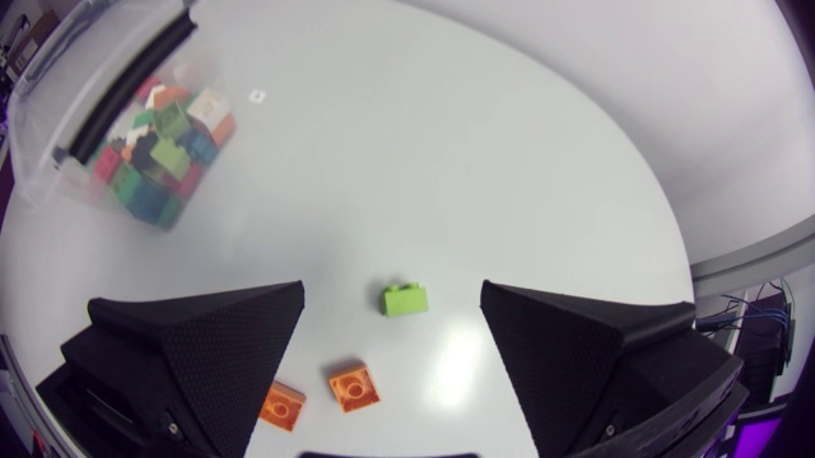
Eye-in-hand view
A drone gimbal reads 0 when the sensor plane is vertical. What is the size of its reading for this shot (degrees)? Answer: 72°
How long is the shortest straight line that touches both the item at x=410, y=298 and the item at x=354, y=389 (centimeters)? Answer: 4.4 centimeters
